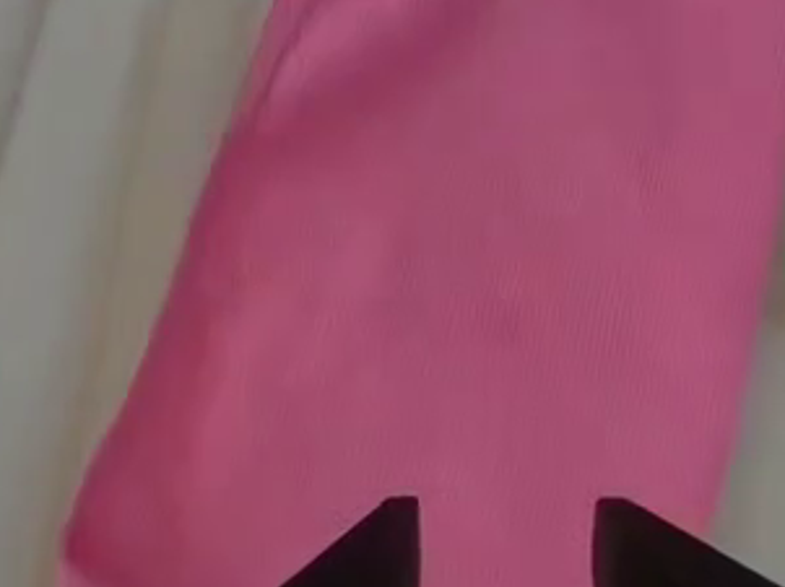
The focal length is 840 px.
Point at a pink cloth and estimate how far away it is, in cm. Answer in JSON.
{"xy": [458, 325], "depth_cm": 20.7}
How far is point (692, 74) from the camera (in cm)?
22.9
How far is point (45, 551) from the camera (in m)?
0.18
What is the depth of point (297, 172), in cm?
20.8
